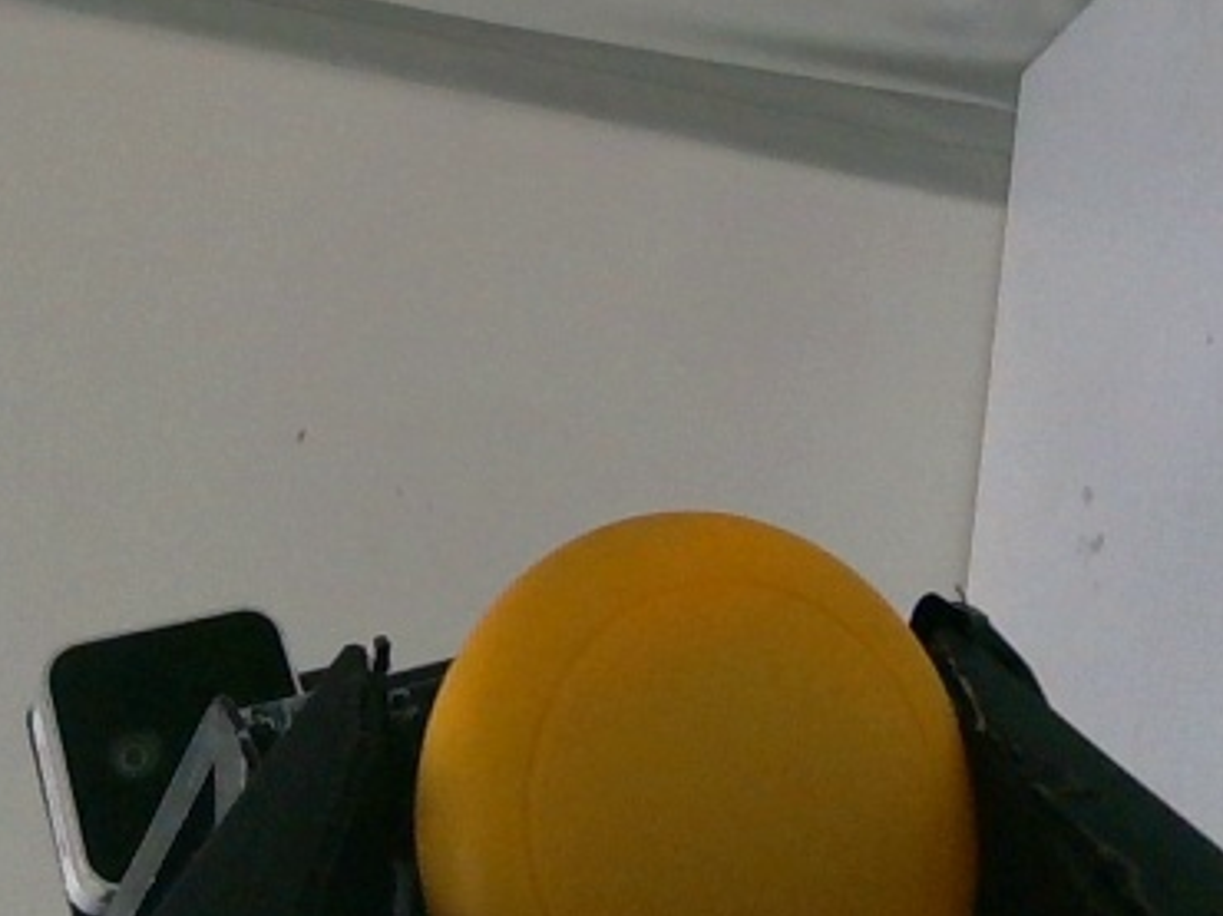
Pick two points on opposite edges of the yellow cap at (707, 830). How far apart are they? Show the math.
Physical size ≈ 3.6 cm
Opposite edges: (418, 830), (973, 830)
Size in pixels = 973 − 418 = 555 px
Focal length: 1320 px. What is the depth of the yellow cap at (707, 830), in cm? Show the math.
Depth = focal length × physical size / size in pixels = 1320 × 3.6 / 555 = 8.6 cm
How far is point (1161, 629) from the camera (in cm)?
57.6
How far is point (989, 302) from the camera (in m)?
0.841
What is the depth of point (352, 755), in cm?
8.5
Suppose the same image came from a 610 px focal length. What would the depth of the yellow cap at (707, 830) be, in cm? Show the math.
Depth = focal length × physical size / size in pixels = 610 × 3.6 / 555 = 4.0 cm
